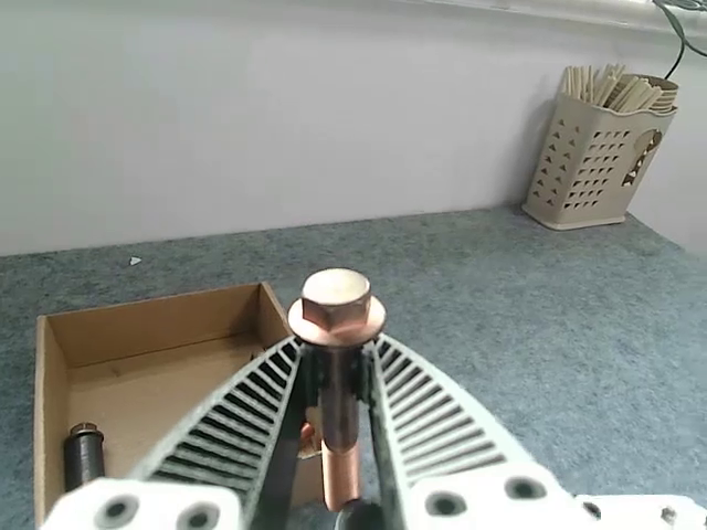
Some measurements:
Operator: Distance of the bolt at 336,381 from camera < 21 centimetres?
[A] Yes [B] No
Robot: [A] Yes
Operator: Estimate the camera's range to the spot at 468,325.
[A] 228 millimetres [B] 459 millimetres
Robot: [B] 459 millimetres
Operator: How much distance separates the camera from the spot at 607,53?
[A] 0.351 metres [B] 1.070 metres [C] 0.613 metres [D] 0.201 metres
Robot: [C] 0.613 metres
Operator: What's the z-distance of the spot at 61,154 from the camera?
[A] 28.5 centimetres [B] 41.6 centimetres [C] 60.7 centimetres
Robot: [B] 41.6 centimetres
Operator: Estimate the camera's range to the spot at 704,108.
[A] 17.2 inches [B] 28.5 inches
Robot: [B] 28.5 inches
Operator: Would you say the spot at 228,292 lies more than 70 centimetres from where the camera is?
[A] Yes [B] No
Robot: [B] No
